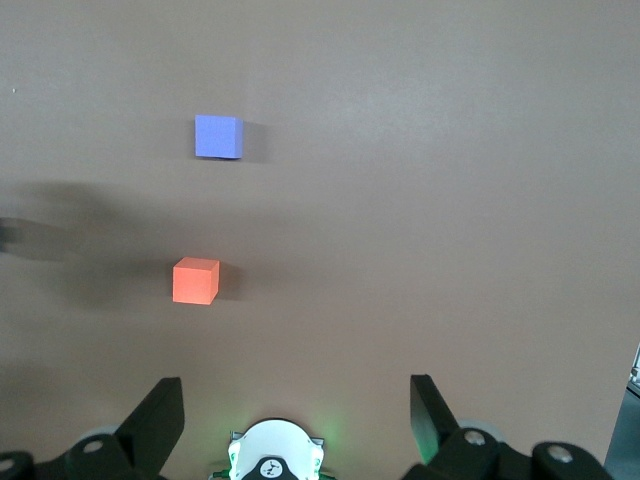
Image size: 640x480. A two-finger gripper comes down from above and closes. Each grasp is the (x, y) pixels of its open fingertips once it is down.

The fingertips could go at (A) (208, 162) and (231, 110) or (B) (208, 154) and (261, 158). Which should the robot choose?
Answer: A

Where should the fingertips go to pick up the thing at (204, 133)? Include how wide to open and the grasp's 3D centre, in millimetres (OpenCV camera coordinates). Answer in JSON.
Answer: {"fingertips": [[193, 134], [248, 136]], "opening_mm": 84, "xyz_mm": [-158, -164, 600]}

